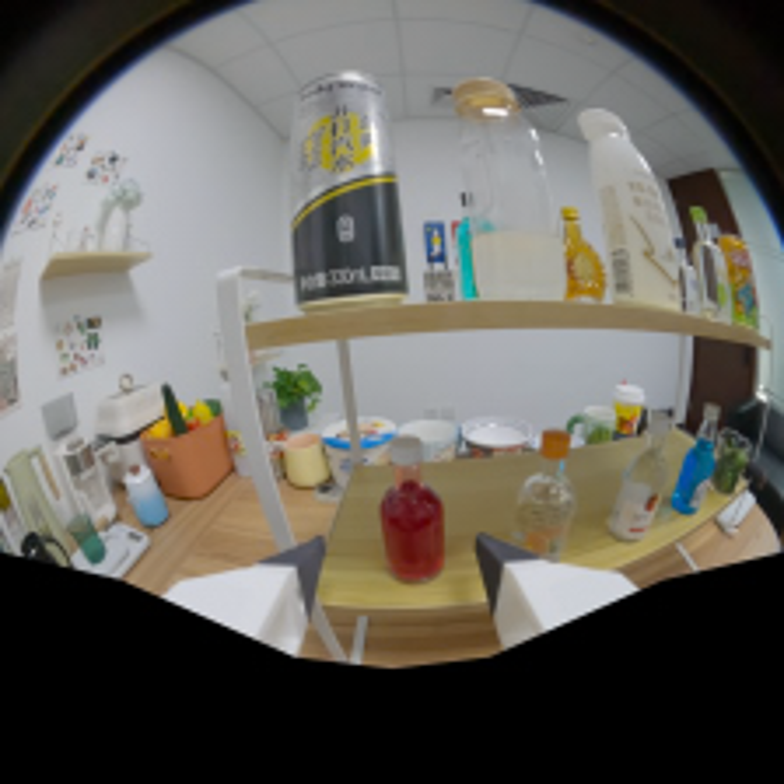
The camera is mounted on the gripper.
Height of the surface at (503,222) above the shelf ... 20.5cm.
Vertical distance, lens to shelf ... 16.5cm.
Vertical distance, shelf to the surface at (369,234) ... 20.0cm.
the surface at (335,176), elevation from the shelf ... 23.0cm.
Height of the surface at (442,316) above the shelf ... 16.3cm.
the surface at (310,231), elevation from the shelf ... 20.5cm.
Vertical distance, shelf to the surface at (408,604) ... 0.0cm.
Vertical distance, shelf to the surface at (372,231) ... 20.2cm.
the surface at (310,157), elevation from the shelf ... 24.4cm.
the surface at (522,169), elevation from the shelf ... 23.4cm.
